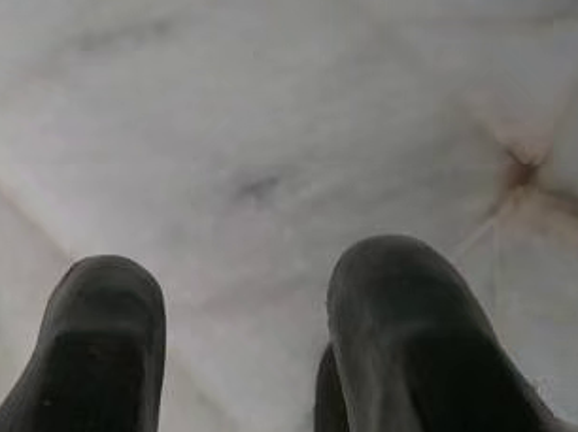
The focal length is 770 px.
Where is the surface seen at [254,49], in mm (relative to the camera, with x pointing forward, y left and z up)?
(646, 31, 139)

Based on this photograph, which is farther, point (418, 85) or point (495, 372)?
point (418, 85)

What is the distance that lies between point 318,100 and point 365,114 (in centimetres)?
4.0

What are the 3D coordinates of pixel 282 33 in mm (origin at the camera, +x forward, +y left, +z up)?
(647, 7, 152)

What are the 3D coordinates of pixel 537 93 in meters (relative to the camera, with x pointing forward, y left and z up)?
(0.649, -0.198, 0.099)

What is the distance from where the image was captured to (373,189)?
2.115 feet

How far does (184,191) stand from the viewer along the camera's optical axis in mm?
644

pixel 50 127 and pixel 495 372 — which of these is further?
pixel 50 127

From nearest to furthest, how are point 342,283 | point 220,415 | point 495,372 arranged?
1. point 495,372
2. point 342,283
3. point 220,415

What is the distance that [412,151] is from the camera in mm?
646

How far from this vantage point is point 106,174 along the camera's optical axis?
645 mm

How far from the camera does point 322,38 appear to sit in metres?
0.65

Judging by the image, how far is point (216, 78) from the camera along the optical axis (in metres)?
0.65

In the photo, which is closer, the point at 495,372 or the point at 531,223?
the point at 495,372

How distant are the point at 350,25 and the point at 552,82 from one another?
169mm

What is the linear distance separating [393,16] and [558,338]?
0.29m

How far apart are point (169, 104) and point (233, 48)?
0.235ft

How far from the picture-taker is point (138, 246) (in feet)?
2.11

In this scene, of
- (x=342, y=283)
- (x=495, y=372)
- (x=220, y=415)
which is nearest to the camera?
(x=495, y=372)

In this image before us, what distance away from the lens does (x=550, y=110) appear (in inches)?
25.55

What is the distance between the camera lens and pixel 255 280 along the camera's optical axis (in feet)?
2.10

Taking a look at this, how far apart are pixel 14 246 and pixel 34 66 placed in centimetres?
15.8

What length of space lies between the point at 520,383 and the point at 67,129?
61.7 cm
